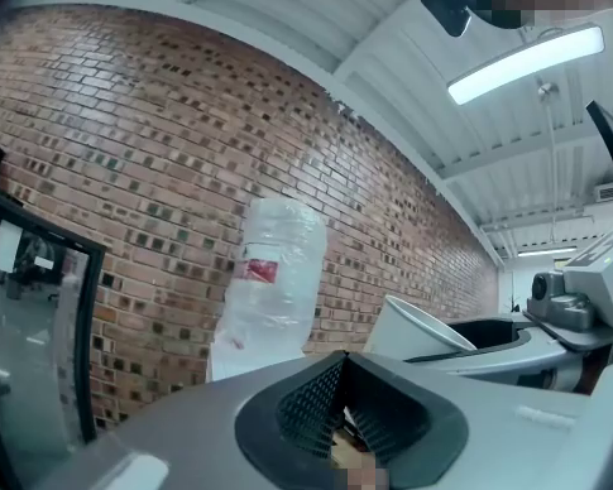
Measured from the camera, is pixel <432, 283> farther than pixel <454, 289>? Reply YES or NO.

NO.

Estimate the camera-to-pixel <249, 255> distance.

~1.6 ft.

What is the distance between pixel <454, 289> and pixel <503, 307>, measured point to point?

~10.4 ft.

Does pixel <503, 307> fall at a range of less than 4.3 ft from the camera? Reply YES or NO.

NO.

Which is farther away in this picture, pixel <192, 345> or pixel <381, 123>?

Pixel <381, 123>.

